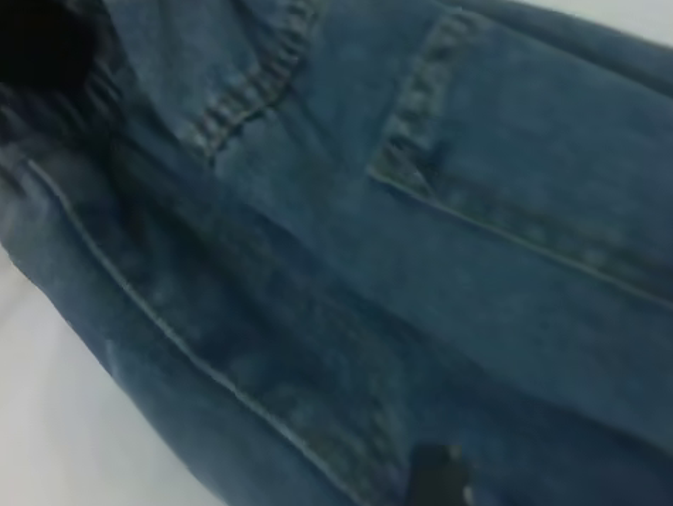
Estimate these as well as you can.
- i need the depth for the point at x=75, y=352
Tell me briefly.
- Roughly 0.309 m from the viewpoint.
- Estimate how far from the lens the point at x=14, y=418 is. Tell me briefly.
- About 0.308 m.
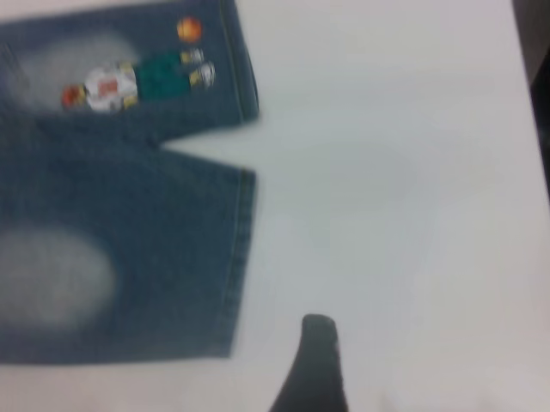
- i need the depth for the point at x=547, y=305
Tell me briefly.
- Roughly 0.442 m from the viewpoint.
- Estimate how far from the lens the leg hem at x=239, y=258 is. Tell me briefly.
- About 0.483 m.
